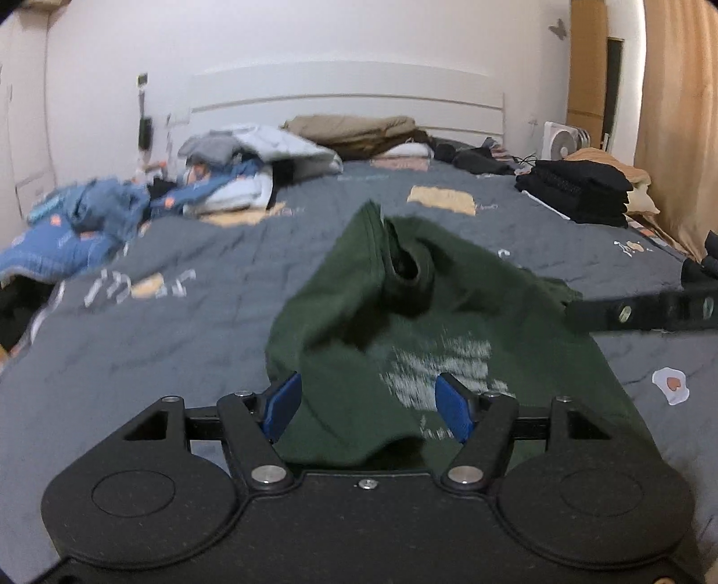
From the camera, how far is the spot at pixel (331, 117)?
around 1.32 m
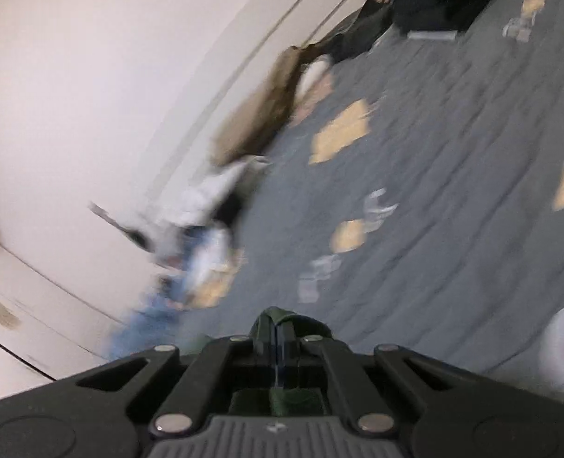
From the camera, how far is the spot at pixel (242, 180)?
around 1.19 m
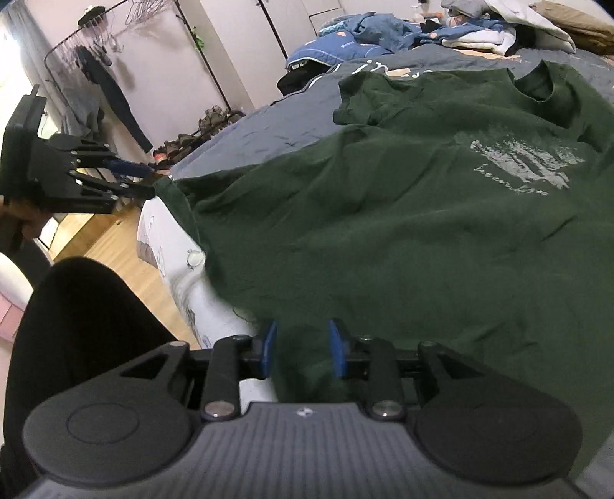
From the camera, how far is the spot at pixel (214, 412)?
around 0.05 m
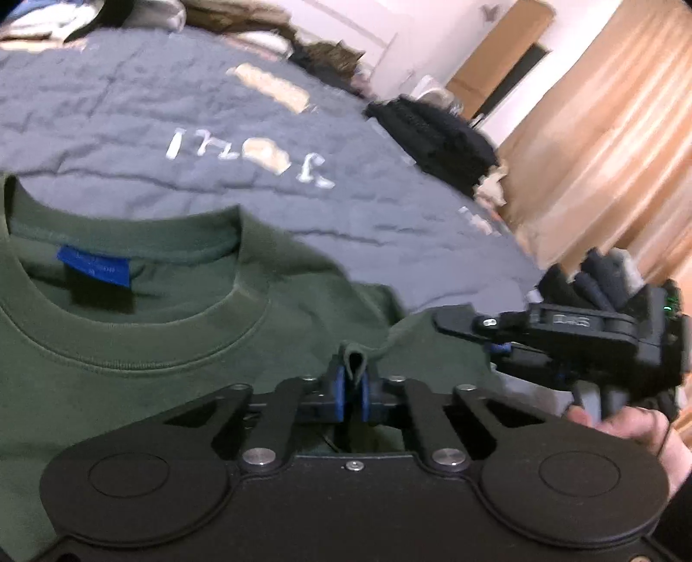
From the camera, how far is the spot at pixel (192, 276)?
around 0.16 m
